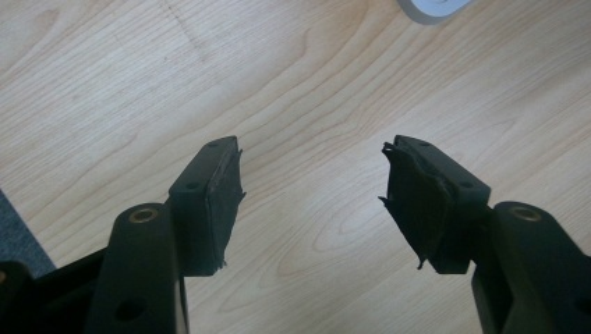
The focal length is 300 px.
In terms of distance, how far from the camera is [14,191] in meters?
0.19

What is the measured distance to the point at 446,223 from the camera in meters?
0.08

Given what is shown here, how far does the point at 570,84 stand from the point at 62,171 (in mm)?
367

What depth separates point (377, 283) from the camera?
0.21 m

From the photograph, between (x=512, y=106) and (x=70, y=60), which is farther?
(x=512, y=106)

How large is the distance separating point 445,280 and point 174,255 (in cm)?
21.6

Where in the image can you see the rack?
(435, 10)

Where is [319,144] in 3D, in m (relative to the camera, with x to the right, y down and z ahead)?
(0.018, -0.016, 0.209)

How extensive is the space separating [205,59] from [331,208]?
133mm

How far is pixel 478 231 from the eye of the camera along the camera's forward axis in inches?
3.06

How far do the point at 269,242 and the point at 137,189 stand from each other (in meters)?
0.10

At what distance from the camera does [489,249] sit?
7.2 cm

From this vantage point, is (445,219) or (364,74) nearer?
(445,219)

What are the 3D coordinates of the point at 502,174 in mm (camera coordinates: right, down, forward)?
(154, 6, 221)

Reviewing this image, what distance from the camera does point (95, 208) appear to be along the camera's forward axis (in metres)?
0.20

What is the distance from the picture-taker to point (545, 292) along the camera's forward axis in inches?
2.02

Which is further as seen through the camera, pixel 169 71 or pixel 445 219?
pixel 169 71

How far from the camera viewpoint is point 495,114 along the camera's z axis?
220 millimetres
